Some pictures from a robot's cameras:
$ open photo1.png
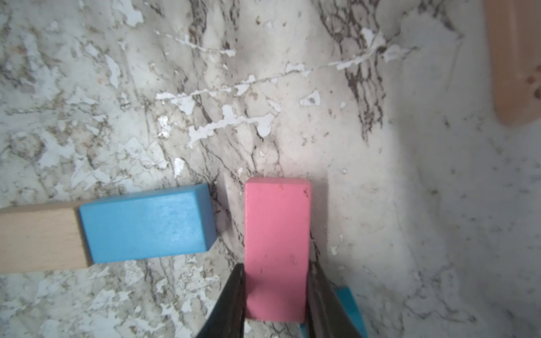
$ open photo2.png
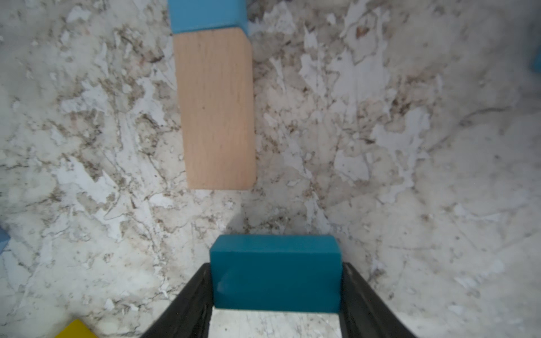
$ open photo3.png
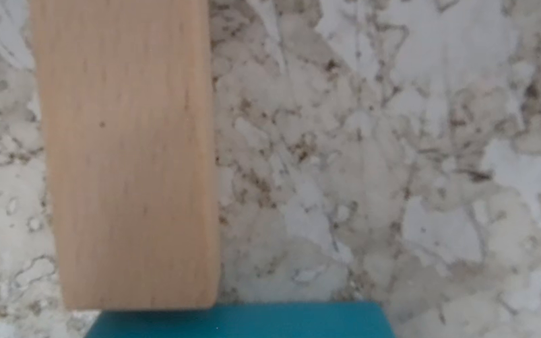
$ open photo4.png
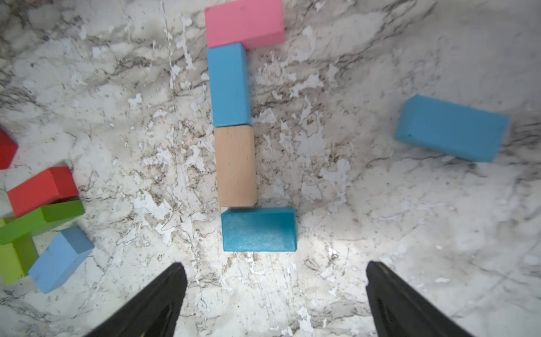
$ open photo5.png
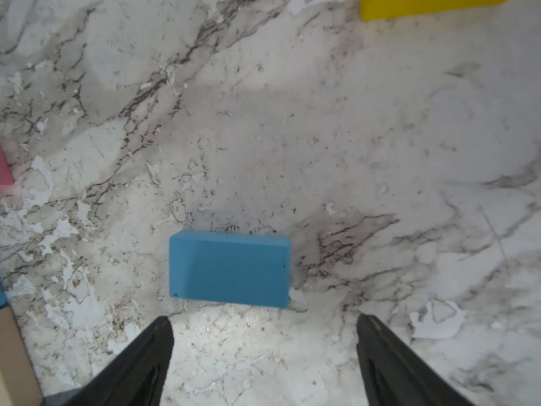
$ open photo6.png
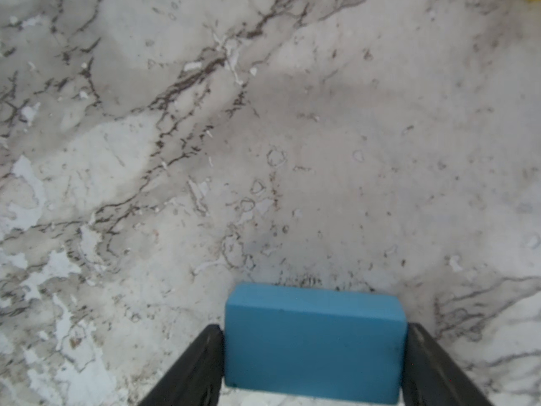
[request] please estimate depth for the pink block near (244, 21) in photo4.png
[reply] Approx. 142 millimetres
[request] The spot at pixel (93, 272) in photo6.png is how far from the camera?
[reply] Approx. 119 millimetres
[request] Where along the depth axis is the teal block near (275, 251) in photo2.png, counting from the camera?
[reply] Approx. 81 millimetres
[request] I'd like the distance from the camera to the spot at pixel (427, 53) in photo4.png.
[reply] Approx. 138 millimetres
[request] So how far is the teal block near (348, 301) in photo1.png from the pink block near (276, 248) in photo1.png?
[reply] Approx. 49 millimetres
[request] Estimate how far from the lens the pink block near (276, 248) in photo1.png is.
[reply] Approx. 82 millimetres
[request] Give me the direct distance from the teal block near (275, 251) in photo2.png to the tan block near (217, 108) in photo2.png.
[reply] Approx. 61 millimetres
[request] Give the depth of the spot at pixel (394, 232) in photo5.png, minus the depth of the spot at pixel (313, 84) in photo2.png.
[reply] 30 millimetres
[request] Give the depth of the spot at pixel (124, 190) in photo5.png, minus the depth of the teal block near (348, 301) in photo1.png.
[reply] 23 millimetres
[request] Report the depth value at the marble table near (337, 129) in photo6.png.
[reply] Approx. 92 millimetres
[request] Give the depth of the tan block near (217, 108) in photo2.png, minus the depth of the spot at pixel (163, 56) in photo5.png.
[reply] -34 millimetres
